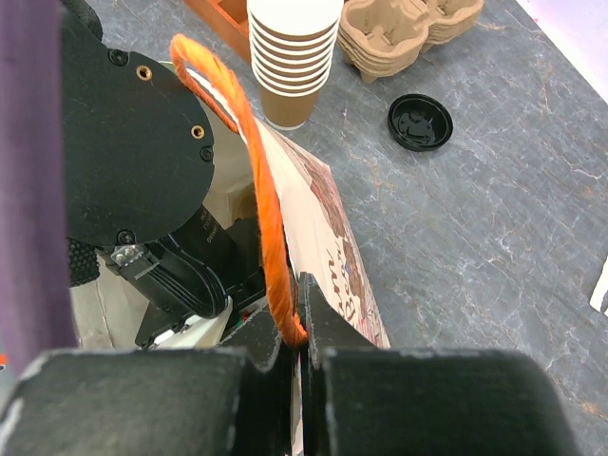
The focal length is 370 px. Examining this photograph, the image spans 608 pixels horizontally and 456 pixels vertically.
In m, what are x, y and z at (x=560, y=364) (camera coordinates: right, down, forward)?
(0.308, 0.162, 0.438)

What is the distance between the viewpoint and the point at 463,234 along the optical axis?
478 millimetres

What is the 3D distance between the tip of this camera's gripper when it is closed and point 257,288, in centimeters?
4.6

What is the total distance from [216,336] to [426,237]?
355 mm

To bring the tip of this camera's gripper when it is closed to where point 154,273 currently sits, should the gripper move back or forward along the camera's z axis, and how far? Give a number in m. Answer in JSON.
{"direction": "forward", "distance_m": 0.034}

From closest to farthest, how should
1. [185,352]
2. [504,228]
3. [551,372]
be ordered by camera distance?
[185,352] → [551,372] → [504,228]

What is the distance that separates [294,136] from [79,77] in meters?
0.412

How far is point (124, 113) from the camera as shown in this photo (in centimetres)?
10.3

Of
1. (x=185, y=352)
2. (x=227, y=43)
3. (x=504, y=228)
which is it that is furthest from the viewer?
(x=227, y=43)

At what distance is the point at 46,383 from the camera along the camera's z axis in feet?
0.106

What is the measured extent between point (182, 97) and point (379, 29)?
498mm

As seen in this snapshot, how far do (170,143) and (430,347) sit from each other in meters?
0.405

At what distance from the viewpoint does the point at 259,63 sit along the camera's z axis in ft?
1.271

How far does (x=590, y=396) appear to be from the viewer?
16.93 inches

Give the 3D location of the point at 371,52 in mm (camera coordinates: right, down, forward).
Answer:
(86, -219, 459)

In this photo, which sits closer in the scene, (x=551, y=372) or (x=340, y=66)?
(x=551, y=372)

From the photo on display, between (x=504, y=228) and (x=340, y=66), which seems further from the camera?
(x=340, y=66)

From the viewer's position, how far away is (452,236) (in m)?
0.476

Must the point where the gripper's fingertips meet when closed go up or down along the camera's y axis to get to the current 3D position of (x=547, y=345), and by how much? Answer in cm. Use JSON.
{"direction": "down", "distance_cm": 12.0}

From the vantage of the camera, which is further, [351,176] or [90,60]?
[351,176]

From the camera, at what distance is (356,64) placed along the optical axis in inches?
19.20

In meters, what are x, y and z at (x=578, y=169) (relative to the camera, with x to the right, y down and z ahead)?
(0.396, -0.085, 0.527)

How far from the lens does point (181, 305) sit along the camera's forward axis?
0.627 feet

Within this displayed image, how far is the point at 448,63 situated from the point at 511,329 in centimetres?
39.5

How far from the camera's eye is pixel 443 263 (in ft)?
1.520

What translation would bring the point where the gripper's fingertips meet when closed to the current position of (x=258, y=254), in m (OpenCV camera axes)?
(-0.022, -0.007, 0.057)

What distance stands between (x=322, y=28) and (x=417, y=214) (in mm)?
256
